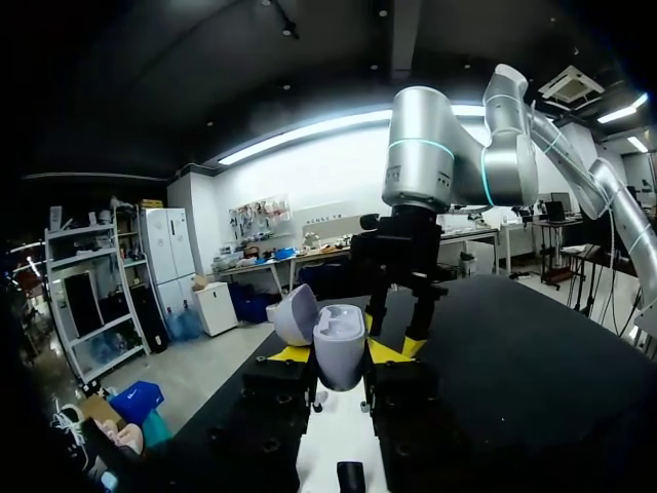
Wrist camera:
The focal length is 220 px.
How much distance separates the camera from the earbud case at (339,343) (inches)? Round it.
3 inches
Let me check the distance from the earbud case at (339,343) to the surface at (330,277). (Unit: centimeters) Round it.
233 centimeters
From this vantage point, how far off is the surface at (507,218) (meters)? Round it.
2.46 meters
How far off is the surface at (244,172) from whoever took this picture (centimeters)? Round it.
328 centimeters
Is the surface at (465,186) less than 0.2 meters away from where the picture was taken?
no
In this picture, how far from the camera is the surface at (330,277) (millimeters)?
2408 millimeters
